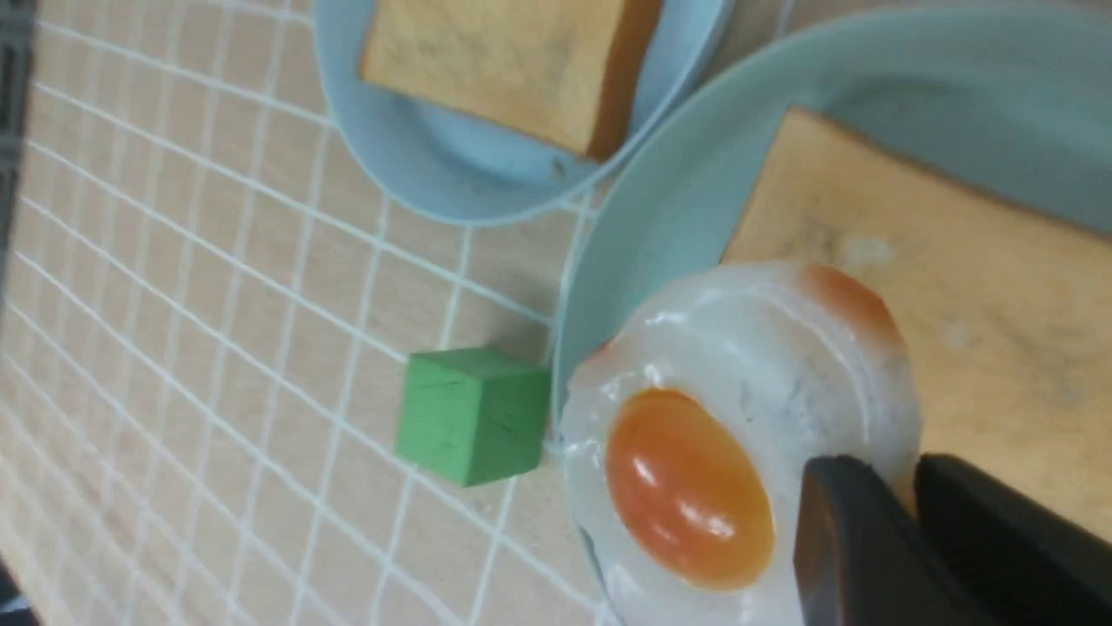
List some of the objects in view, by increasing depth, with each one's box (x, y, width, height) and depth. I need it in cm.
bread slice: [723, 110, 389, 430], 16.5 cm
light blue plate: [553, 3, 559, 413], 17.8 cm
bread slice: [360, 0, 302, 161], 23.9 cm
green cube: [395, 349, 156, 138], 24.2 cm
light blue plate: [315, 0, 418, 224], 29.1 cm

